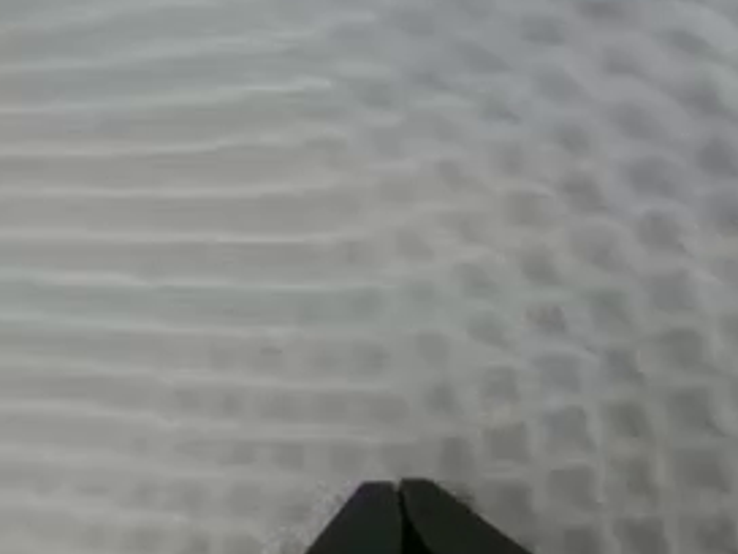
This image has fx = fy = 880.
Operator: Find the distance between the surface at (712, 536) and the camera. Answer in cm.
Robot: 11.1 cm from the camera.
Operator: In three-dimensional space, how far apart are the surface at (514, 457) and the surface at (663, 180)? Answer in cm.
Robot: approx 4.1 cm
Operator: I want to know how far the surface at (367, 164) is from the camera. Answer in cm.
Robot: Close to 13.0 cm.
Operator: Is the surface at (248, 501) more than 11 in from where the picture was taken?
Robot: no
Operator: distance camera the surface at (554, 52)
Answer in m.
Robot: It's 0.126 m away.
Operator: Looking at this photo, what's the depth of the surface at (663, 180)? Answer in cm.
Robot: Depth: 12.0 cm.
